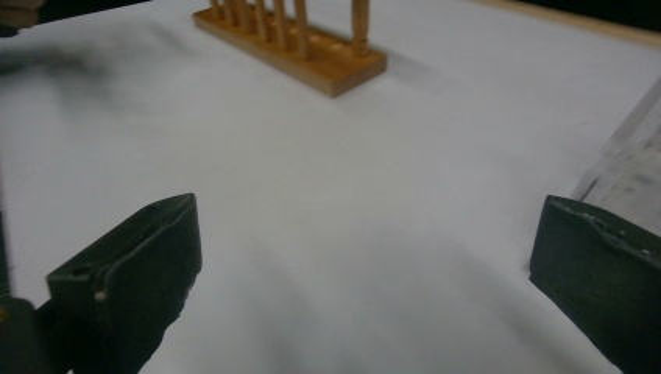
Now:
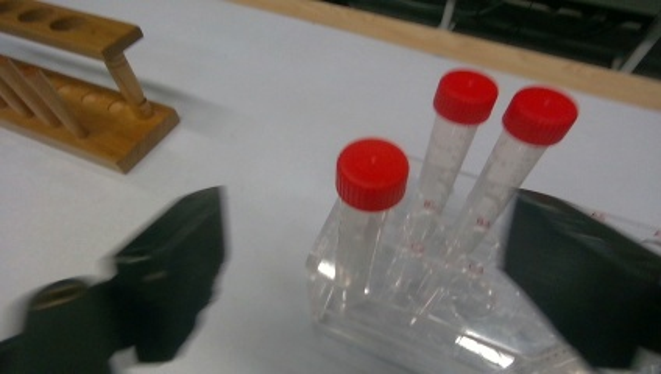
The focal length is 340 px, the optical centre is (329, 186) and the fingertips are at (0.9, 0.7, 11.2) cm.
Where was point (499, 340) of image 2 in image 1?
out of view
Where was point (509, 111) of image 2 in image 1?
out of view
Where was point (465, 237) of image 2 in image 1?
out of view
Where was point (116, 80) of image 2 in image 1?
[354, 11]
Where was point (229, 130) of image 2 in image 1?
[436, 85]
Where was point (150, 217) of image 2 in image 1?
[351, 135]
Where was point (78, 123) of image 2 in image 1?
[307, 49]
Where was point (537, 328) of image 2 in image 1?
out of view
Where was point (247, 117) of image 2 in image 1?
[455, 79]
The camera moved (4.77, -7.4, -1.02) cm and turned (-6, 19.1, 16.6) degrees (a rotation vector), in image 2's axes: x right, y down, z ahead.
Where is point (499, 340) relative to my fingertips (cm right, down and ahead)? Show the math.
In image 1: out of view, so can't triangulate
Estimated depth ≈ 12.4 cm
Right of the camera = (x − centre x) × depth ÷ focal length = (499 − 329) × 12.4 ÷ 340 = 6.2 cm
Down from the camera = (y − centre y) × depth ÷ focal length = (340 − 186) × 12.4 ÷ 340 = 5.6 cm
Offset = (right, down, depth) − fingertips = (6.2, 5.6, 12.4) − (0.9, 0.7, 11.2) = (5.3, 4.9, 1.2) cm
Would the fingertips close on that exact spot? no
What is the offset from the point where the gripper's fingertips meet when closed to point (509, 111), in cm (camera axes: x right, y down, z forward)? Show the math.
In image 1: out of view, so can't triangulate
Estimated depth ≈ 11.8 cm
Right of the camera = (x − centre x) × depth ÷ focal length = (509 − 329) × 11.8 ÷ 340 = 6.2 cm
Down from the camera = (y − centre y) × depth ÷ focal length = (111 − 186) × 11.8 ÷ 340 = -2.6 cm
Offset = (right, down, depth) − fingertips = (6.2, -2.6, 11.8) − (0.9, 0.7, 11.2) = (5.3, -3.3, 0.6) cm
Would the fingertips close on that exact spot? no
